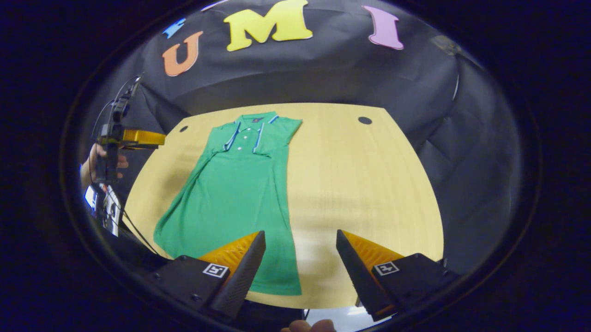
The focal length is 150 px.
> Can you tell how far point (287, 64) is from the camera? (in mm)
441 millimetres
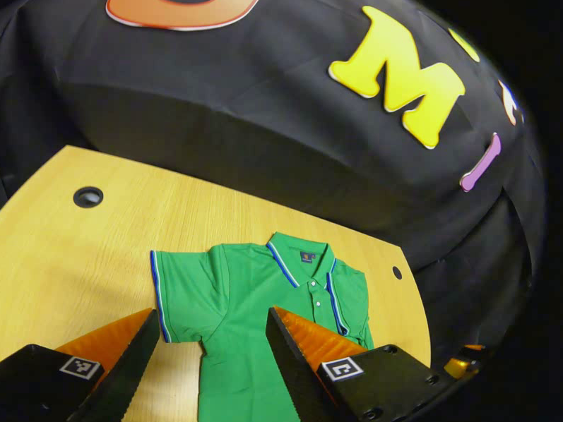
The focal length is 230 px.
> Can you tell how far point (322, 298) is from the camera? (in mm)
375 millimetres
